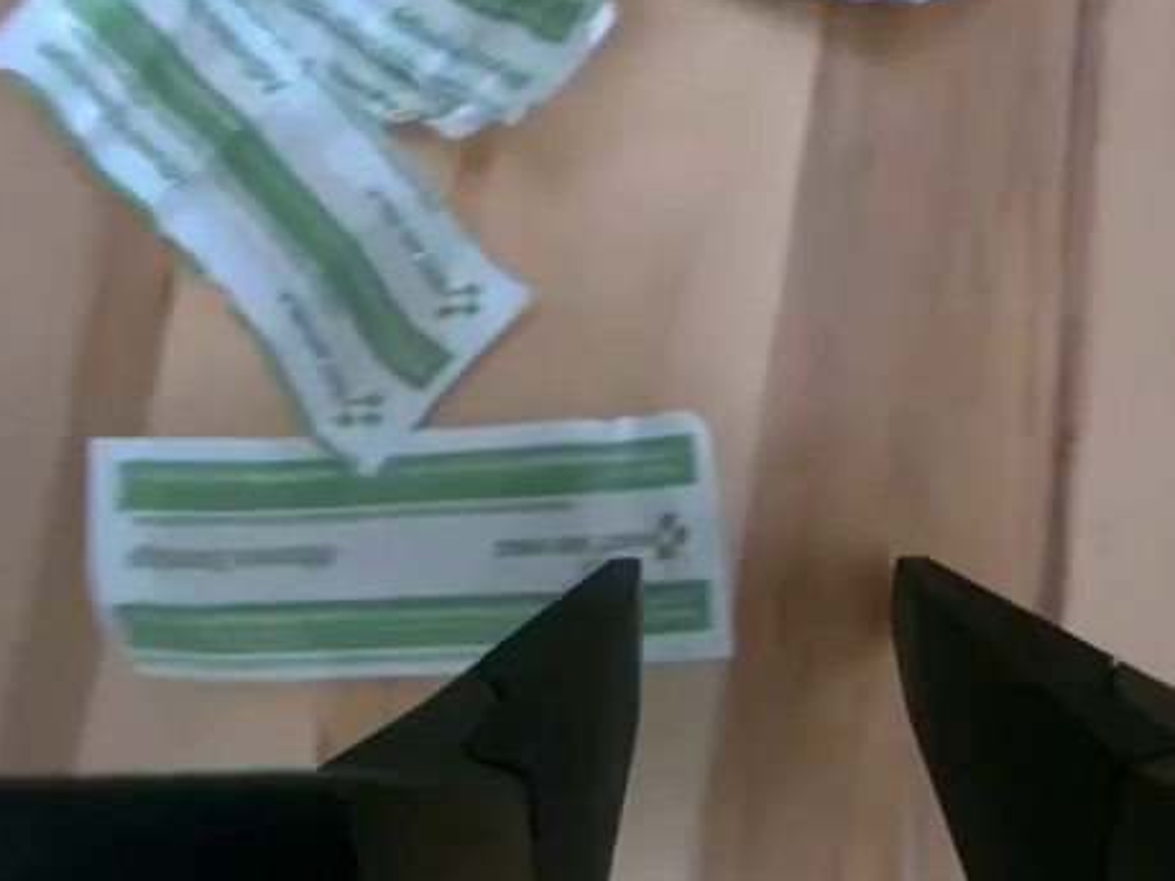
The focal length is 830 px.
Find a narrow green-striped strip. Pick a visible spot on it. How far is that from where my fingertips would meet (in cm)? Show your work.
Where the fingertips would meet: pixel (780, 587), depth: about 10.9 cm
Narrow green-striped strip: pixel (512, 473), depth: about 11.3 cm
Forward = object depth - fingertip depth = 11.3 - 10.9 = 0.4 cm
Right of the fingertips: about -3.6 cm
Down from the fingertips: about -1.5 cm
Straight-line distance = sqrt(forward^2 + right^2 + down^2) = sqrt(0.4^2 + (-3.6)^2 + (-1.5)^2) = 3.9 cm
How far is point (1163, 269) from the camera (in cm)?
11.3
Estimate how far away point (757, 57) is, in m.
0.117
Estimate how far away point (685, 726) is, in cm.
11.1
